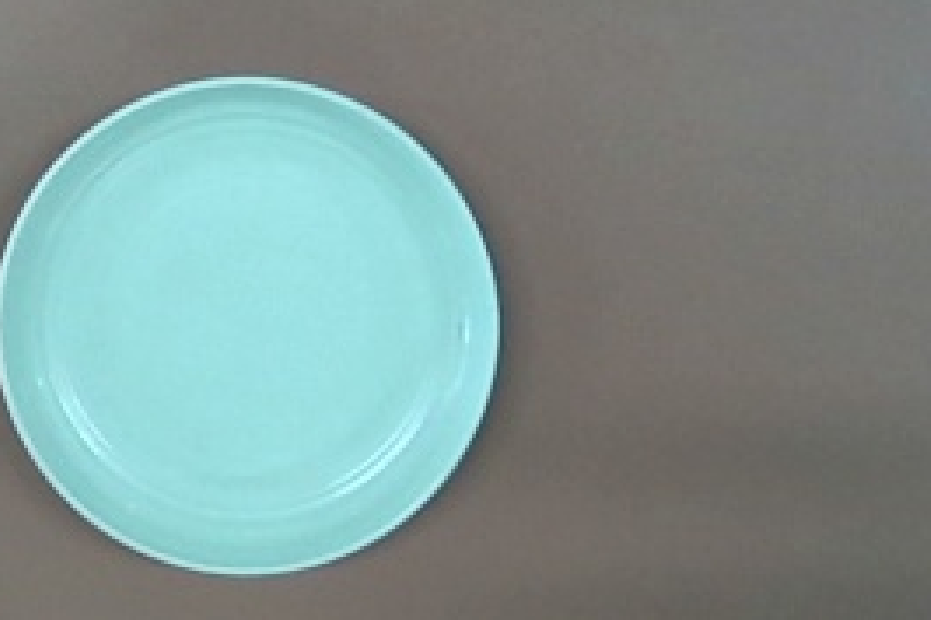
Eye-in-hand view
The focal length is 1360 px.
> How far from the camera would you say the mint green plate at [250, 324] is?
0.554 meters.
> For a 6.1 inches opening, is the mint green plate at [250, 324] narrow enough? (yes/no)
no
